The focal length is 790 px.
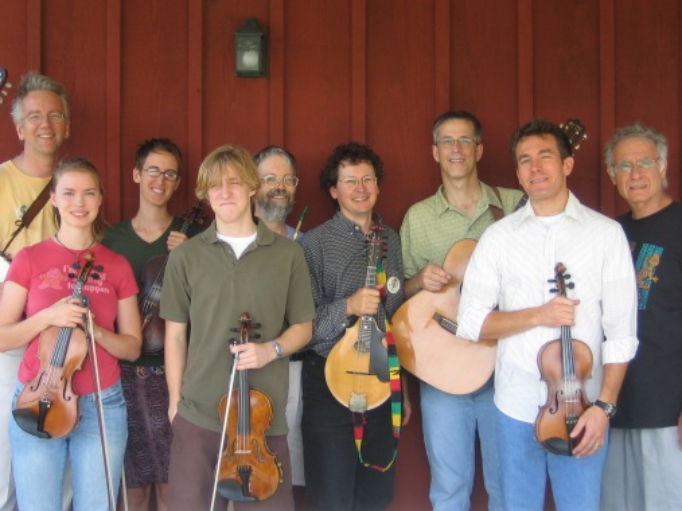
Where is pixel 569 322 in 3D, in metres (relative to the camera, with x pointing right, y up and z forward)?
(0.84, -0.24, 2.93)

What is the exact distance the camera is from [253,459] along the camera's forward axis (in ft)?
9.40

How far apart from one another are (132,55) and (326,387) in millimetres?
2087

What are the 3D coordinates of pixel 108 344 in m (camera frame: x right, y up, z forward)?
(-0.91, -0.35, 3.07)

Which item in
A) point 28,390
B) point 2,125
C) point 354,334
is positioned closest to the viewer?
point 28,390

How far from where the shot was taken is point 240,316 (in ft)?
9.92

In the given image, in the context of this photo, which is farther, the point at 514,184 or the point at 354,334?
the point at 514,184

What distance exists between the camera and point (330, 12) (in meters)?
4.32

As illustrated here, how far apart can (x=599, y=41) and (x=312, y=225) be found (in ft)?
6.18

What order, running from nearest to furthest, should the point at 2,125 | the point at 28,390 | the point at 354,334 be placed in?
the point at 28,390, the point at 354,334, the point at 2,125

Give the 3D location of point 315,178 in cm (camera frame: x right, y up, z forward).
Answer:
(-14, 42, 432)

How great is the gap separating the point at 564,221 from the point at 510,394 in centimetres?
71

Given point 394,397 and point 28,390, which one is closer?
point 28,390

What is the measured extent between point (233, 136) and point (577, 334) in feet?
7.05

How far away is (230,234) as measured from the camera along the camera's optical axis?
10.4 ft

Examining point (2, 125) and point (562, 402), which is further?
point (2, 125)

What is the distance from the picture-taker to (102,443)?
2.99 metres

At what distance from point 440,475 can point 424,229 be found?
1.19 metres

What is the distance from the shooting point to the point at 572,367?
2.89 m

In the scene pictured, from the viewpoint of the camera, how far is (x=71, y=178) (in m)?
3.17

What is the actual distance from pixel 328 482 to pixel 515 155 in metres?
1.63

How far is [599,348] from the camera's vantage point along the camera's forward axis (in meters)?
3.09

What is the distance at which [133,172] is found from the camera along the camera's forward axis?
13.1ft
